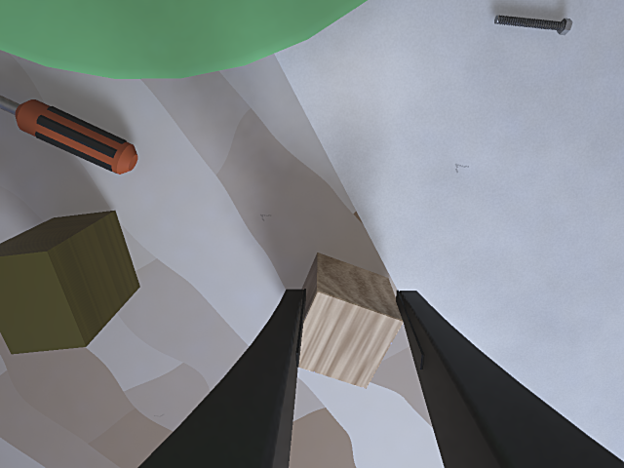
Straight-line distance, the block located at column 347, row 321 to the bolt located at column 535, row 23? 0.127 meters
How far away does the bolt located at column 535, row 23 sit from the point where this was shot? 0.135 meters
Report the depth value at the point at column 393, row 404. 0.204 meters
How far from the camera would you say the screwdriver located at column 72, row 135 is? 0.142 meters
Distance of the point at column 444, row 189 from camera < 0.23 meters? yes
Which is the closer of the two, the point at column 84, row 145 or the point at column 235, row 293? the point at column 84, row 145
